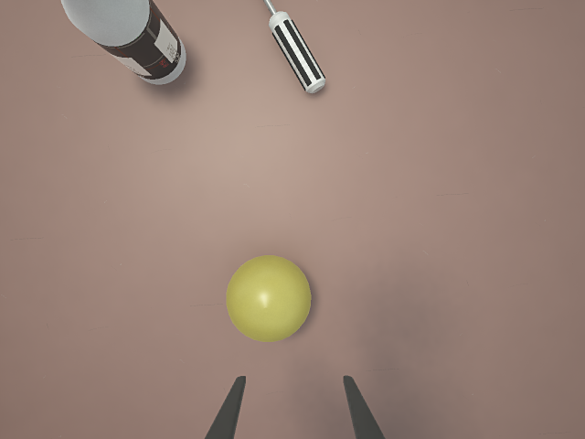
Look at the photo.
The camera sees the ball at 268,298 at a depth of 27.5 cm.
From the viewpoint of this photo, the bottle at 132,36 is 24.1 cm away.
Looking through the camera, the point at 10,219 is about 33.7 cm away.
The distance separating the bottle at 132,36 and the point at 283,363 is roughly 27.8 cm.
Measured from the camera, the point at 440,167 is 33.5 cm away.
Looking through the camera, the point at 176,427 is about 34.9 cm away.
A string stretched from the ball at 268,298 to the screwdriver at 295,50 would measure 19.4 cm.
